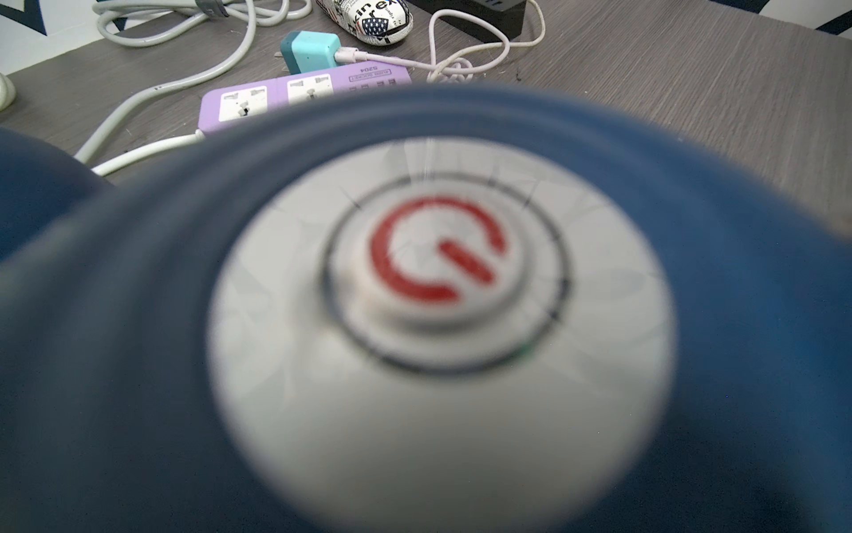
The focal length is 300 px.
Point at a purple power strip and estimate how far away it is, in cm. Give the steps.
Location: (229, 104)
Opposite edges: (199, 114), (395, 65)
Span in the image = sqrt((395 - 199)^2 + (114 - 65)^2) = 202 px
True span: about 14.9 cm
Distance from the camera = focal length * true span / span in the image = 300 * 14.9 / 202 = 22.1 cm
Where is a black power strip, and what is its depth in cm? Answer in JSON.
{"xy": [507, 19], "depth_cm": 30.6}
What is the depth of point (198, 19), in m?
0.343
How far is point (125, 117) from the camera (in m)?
0.261
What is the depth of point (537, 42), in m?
0.319
